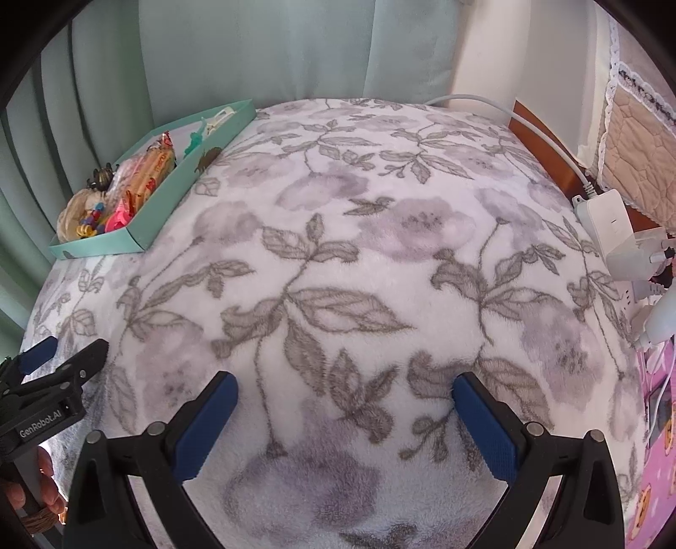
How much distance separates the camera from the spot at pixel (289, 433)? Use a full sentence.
Looking through the camera, the spot at pixel (289, 433) is about 100 millimeters away.
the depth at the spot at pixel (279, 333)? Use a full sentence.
The spot at pixel (279, 333) has a depth from the camera of 125 millimeters.
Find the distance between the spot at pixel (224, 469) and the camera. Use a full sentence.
In camera coordinates, the spot at pixel (224, 469) has a depth of 90 millimeters.
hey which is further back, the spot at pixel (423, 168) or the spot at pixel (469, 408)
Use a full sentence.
Of the spot at pixel (423, 168) and the spot at pixel (469, 408), the one farther from the camera is the spot at pixel (423, 168).
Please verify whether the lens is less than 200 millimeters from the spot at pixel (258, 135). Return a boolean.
false
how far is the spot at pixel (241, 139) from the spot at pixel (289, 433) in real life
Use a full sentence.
The straight-line distance between the spot at pixel (289, 433) and the spot at pixel (241, 139) is 324 millimeters.
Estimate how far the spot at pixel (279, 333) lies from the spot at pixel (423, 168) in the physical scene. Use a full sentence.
The Euclidean distance from the spot at pixel (423, 168) to the spot at pixel (279, 333) measures 182 millimeters.
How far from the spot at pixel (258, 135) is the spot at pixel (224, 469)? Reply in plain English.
Straight-line distance, the spot at pixel (224, 469) to the spot at pixel (258, 135): 333 millimeters.
